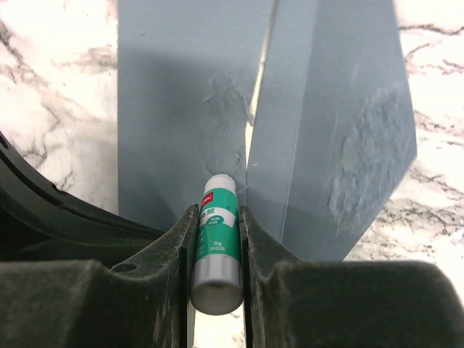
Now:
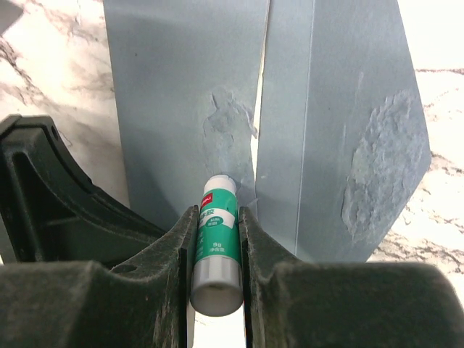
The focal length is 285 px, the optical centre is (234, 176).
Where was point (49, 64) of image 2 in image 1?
[41, 42]
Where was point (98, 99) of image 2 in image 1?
[86, 74]
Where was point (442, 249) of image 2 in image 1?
[427, 210]
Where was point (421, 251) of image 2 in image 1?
[407, 213]
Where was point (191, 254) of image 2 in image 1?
on the gripper
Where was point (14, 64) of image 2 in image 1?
[7, 44]
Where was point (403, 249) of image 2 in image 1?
[389, 212]
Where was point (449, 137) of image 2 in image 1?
[424, 92]
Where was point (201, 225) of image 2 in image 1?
on the gripper
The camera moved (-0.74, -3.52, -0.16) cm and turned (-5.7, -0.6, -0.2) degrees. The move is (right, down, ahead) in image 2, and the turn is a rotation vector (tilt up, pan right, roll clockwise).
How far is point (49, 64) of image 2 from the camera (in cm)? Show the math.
Match in image 1: (41, 42)
Lens distortion: small
Corrected for the turn = (41, 42) rotated by (5.7, 0.6, 0.2) degrees = (36, 6)
Shift in y = 6 - 64 = -58 px
Pixels from centre = 6 - 176 = -170 px
Depth = (focal length * move down - pixels from centre * move ahead) / shift = (285 * (-3.52) - (-170) * (-0.16)) / (-58) = (-1003.2 - 27.2) / (-58) = -1030.4 / (-58) = 17.8 cm
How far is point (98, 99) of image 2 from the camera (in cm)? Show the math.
Match in image 1: (86, 74)
Lens distortion: small
Corrected for the turn = (86, 74) rotated by (5.7, 0.6, 0.2) degrees = (84, 41)
Shift in y = 41 - 99 = -58 px
Pixels from centre = 41 - 176 = -135 px
Depth = (focal length * move down - pixels from centre * move ahead) / shift = (285 * (-3.52) - (-135) * (-0.16)) / (-58) = (-1003.2 - 21.6) / (-58) = -1024.8 / (-58) = 17.7 cm
